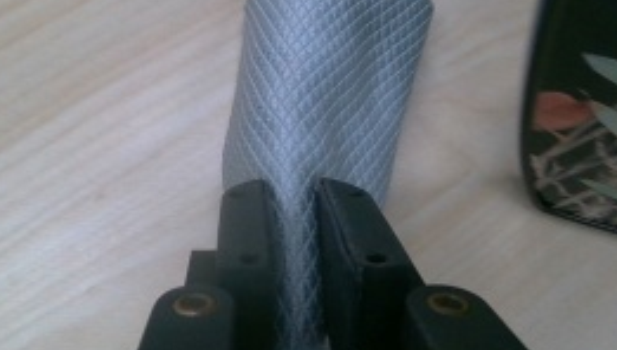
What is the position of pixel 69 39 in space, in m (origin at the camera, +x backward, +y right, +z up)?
(-0.157, -0.076, 0.044)

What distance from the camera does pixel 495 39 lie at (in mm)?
176

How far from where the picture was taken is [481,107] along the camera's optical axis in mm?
171

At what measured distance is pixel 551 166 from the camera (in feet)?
0.47

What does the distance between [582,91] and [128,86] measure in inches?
4.77

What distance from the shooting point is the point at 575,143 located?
0.13 meters

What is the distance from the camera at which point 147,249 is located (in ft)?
0.48

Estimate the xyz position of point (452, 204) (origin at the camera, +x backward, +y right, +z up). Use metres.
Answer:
(-0.163, 0.043, -0.009)

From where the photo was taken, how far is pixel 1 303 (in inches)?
5.46

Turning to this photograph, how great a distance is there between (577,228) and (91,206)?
5.84 inches

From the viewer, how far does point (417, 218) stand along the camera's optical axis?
161 mm

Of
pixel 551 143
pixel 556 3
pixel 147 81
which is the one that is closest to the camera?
pixel 556 3

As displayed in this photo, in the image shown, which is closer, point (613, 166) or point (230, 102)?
point (613, 166)

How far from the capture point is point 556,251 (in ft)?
0.54

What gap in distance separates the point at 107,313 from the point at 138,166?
1.75 inches
